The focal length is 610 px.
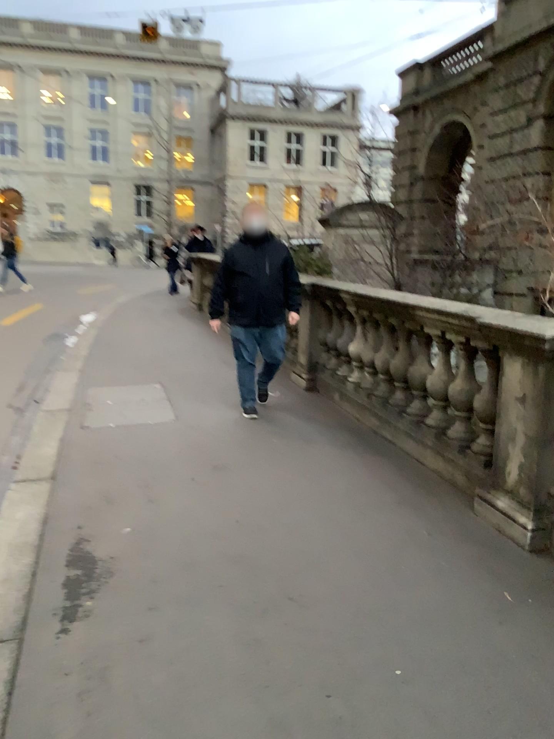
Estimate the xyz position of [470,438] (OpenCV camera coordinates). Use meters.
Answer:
(1.15, 0.46, 3.62)

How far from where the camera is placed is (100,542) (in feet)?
9.63

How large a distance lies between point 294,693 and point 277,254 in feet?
11.6

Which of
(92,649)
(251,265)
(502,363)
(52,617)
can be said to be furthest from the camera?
(251,265)

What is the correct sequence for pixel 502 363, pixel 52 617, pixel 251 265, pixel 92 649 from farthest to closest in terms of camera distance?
pixel 251 265 > pixel 502 363 > pixel 52 617 > pixel 92 649

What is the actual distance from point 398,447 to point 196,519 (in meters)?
1.70

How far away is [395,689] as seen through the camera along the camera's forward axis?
79.0 inches

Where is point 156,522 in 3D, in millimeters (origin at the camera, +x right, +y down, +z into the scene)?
(-618, 829, 3143)

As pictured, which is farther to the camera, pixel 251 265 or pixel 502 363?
pixel 251 265

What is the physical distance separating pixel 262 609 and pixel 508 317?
1774 millimetres

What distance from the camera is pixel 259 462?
4000 millimetres

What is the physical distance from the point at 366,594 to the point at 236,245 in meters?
3.10

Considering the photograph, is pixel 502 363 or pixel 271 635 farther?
pixel 502 363

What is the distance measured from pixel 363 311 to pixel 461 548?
94.6 inches

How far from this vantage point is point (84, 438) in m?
4.46

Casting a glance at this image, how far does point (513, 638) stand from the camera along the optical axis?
2.26 m

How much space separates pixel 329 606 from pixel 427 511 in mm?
1064

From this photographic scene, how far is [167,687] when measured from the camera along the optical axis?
2006mm

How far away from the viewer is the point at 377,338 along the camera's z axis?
4.71 m

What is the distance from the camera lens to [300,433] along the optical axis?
4.65 metres

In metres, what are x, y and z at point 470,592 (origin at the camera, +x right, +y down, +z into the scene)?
(0.81, 0.96, 2.54)

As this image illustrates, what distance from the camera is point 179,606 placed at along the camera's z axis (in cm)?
245
